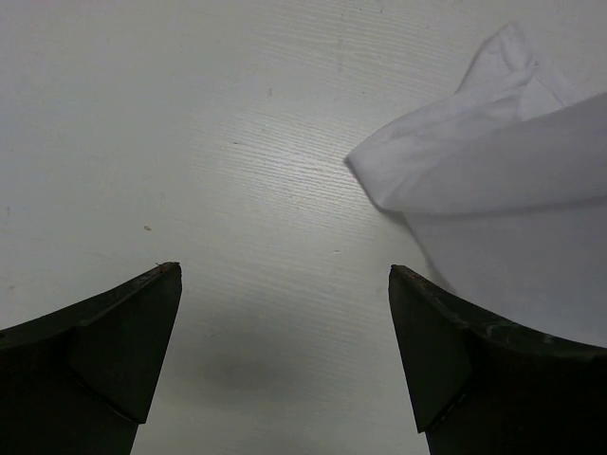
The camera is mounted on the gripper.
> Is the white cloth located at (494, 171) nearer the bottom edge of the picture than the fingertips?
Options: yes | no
no
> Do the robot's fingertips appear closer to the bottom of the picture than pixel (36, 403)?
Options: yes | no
no
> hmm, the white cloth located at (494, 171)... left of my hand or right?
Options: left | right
right
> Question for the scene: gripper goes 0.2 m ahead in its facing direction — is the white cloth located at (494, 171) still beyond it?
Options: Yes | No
No
